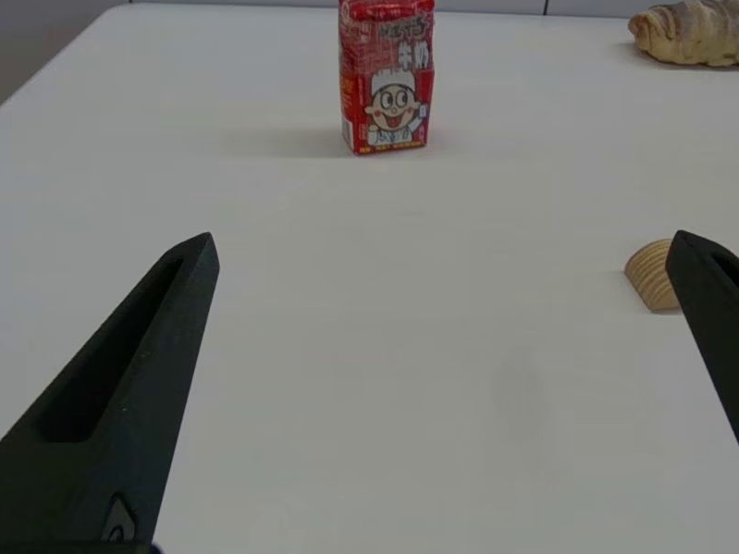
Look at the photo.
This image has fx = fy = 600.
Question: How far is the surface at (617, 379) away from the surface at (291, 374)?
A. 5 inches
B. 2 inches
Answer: A

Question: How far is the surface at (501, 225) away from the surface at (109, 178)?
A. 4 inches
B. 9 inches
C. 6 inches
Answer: B

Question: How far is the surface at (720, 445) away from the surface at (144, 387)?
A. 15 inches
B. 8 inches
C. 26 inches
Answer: B

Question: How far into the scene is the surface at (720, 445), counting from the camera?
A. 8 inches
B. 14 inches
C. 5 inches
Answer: A

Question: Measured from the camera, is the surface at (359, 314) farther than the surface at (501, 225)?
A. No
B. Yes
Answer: A

